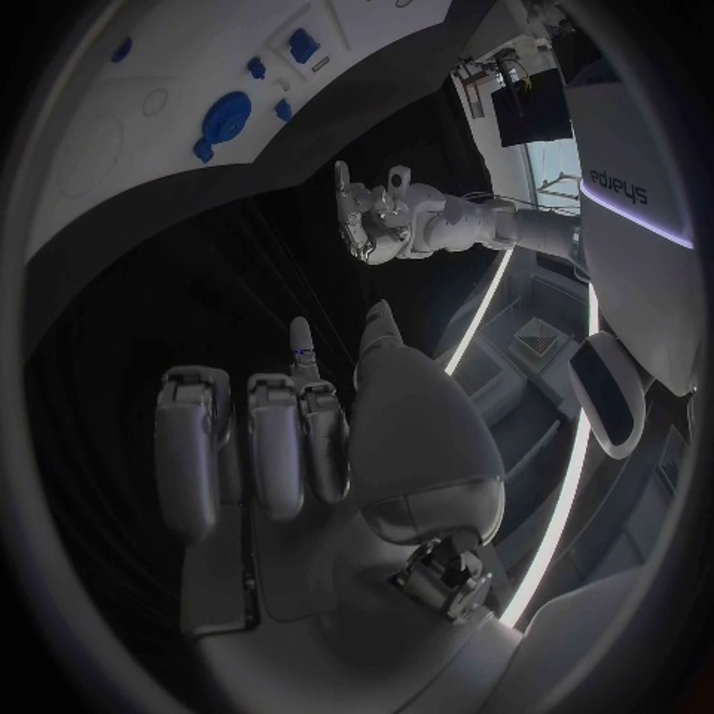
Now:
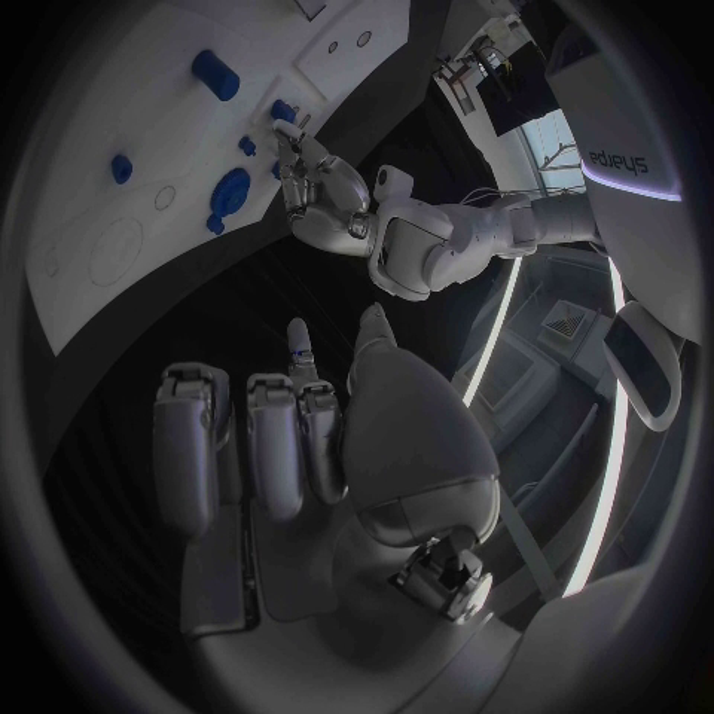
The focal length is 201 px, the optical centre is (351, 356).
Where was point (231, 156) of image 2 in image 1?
[236, 75]
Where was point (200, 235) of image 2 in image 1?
[184, 160]
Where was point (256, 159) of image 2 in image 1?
[262, 88]
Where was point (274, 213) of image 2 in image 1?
[268, 158]
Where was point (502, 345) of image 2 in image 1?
[474, 348]
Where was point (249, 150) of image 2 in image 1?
[257, 73]
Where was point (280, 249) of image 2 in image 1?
[267, 203]
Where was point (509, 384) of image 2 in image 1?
[476, 385]
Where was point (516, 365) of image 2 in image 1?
[486, 369]
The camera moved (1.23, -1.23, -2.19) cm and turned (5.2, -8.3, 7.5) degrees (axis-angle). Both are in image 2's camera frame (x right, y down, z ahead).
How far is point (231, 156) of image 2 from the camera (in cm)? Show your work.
Match in image 1: (236, 75)
Lens distortion: too large to triangulate
Depth ~ 14.9 cm
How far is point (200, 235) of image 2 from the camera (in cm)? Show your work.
Match in image 1: (184, 160)
Lens distortion: too large to triangulate
Depth ~ 20.2 cm
